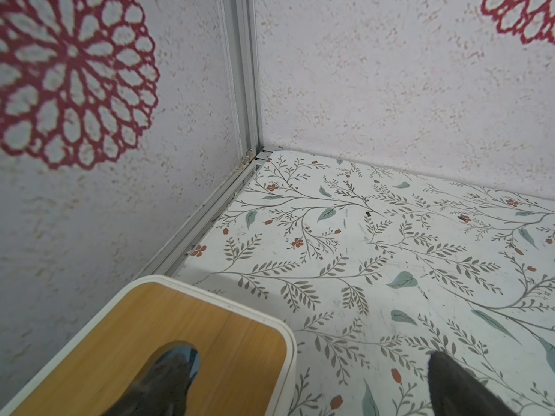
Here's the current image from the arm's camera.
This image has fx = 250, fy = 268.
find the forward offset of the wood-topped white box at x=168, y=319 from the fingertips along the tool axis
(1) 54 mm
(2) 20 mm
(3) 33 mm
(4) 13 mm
1
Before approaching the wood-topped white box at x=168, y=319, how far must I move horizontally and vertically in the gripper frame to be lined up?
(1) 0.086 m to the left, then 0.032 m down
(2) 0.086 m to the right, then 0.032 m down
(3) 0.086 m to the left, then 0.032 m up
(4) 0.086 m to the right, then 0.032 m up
1
